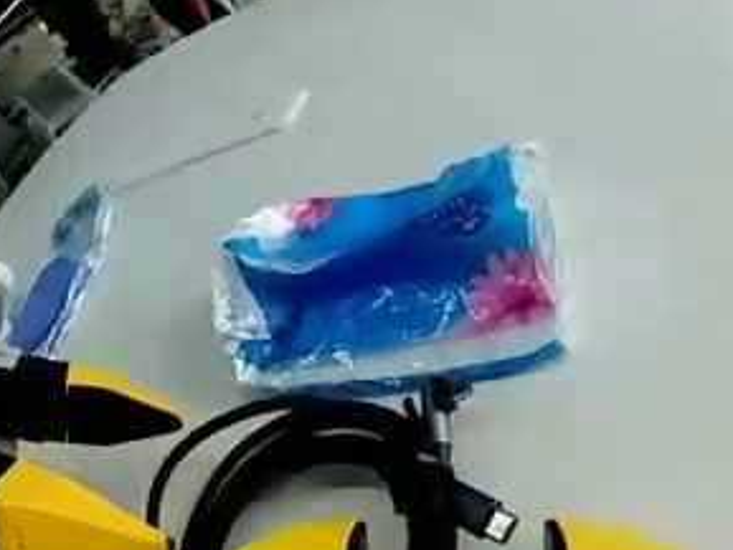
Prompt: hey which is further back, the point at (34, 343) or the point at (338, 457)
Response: the point at (34, 343)

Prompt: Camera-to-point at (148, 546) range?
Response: 0.114 meters

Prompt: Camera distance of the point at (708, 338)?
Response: 0.144 meters

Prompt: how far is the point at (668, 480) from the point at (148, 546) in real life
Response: 0.139 meters

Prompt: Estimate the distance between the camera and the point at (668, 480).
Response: 0.123 meters

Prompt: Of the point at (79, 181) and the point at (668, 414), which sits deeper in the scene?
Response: the point at (79, 181)

